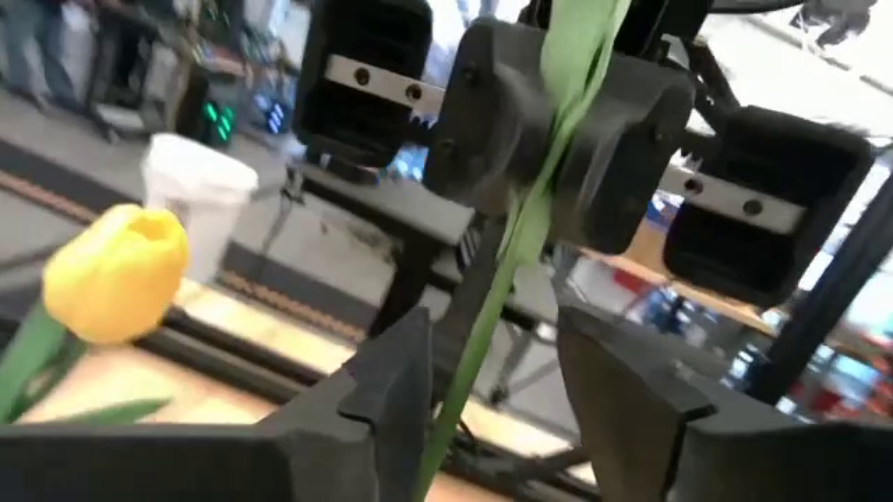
Q: From the wrist camera view, how far is the yellow tulip from the fingertips in mm? Leave out the unit.
A: 103
